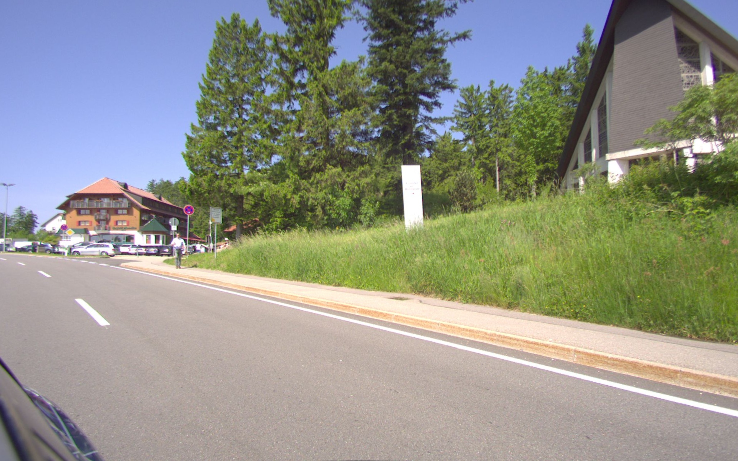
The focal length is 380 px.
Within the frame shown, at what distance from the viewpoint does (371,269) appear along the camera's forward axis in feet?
37.8

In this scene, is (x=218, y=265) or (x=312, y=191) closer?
(x=218, y=265)

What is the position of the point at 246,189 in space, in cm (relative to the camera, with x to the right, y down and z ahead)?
(-816, -271, 2670)

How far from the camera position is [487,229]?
1017 centimetres

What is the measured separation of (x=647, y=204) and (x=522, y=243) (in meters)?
2.59

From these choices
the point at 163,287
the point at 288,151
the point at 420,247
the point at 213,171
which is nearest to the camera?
the point at 420,247

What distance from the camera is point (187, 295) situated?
10289mm

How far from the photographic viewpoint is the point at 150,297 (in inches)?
388

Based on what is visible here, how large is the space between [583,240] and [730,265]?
7.84ft

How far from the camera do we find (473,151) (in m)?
60.7

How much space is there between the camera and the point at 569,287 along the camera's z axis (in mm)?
7312

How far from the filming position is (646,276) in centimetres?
622

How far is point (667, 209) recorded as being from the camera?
303 inches

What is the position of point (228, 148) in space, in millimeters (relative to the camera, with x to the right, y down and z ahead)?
(-9934, -5794, 28306)

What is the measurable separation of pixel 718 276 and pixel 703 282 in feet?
0.77

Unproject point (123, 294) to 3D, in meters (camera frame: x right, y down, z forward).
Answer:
(-6.57, 1.74, 10.48)

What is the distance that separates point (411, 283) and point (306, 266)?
4.61 meters

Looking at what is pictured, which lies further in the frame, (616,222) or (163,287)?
(163,287)

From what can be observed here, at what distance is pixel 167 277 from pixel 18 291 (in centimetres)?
478

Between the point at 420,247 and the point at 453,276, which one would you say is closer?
the point at 453,276

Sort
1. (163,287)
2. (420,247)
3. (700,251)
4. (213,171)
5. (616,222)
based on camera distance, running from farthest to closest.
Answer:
1. (213,171)
2. (163,287)
3. (420,247)
4. (616,222)
5. (700,251)

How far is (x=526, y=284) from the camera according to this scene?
781cm

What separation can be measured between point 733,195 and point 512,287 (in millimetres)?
4273
